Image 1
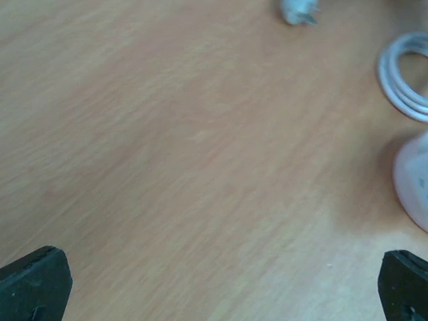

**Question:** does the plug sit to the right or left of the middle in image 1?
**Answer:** Right.

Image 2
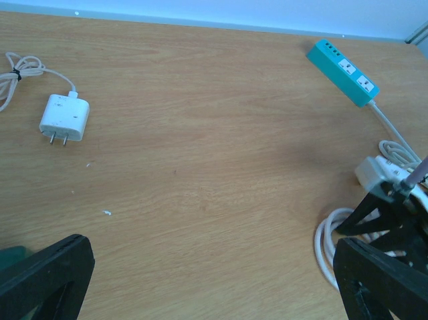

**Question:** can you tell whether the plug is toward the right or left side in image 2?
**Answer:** Left.

